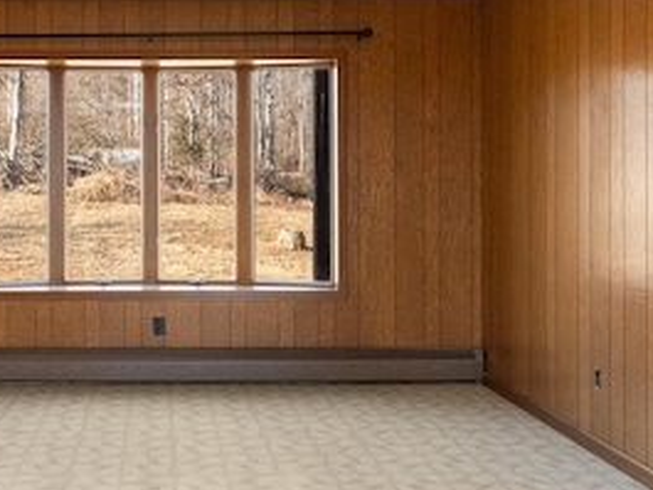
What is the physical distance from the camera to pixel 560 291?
445cm

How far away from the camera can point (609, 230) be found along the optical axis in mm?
3985

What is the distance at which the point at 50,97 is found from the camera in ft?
16.3

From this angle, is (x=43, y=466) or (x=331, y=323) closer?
(x=43, y=466)

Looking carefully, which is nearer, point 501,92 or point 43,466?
point 43,466

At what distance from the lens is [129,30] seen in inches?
192

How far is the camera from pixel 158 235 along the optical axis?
520 centimetres

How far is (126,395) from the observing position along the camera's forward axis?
4.69 metres

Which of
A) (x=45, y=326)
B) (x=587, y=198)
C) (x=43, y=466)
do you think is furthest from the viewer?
(x=45, y=326)

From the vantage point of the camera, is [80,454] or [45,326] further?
[45,326]

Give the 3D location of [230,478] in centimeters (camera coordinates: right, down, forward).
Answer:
(-43, 101, 345)

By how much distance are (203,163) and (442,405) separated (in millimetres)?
2104

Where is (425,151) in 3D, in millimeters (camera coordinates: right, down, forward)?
(597, -619, 5369)

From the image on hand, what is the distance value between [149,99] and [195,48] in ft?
1.53

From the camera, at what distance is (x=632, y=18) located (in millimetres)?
3749

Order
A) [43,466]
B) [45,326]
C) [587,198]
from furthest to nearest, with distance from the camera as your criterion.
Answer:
[45,326] > [587,198] > [43,466]

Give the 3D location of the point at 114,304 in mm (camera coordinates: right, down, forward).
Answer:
(-1394, 388, 5032)

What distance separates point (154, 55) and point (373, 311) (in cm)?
219

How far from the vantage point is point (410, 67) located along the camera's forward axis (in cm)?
531

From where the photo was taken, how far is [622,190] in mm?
3883

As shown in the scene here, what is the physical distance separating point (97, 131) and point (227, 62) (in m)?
0.98

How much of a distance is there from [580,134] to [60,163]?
10.1 ft

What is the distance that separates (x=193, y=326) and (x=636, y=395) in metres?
2.55
